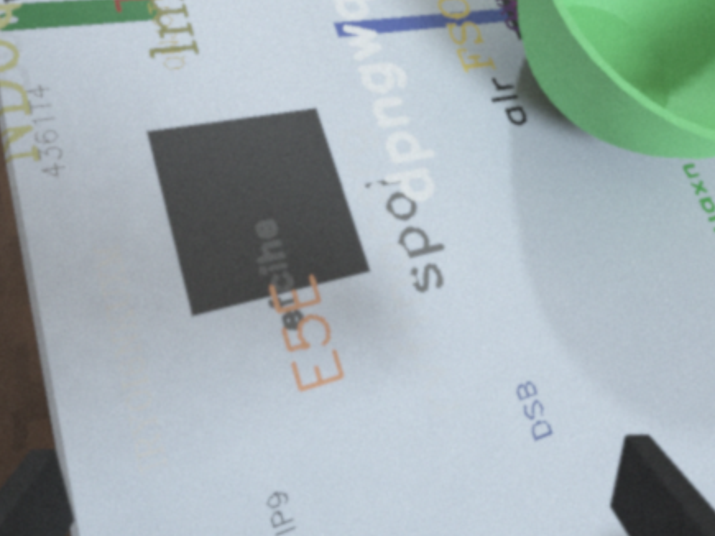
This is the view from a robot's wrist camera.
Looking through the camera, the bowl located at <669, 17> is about 19.5 cm away.
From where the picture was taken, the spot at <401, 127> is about 16.1 cm away.
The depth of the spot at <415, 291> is 14.7 cm.
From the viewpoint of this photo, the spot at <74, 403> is 11.5 cm away.
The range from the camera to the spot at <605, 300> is 16.4 cm.
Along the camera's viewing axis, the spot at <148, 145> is 13.7 cm out.
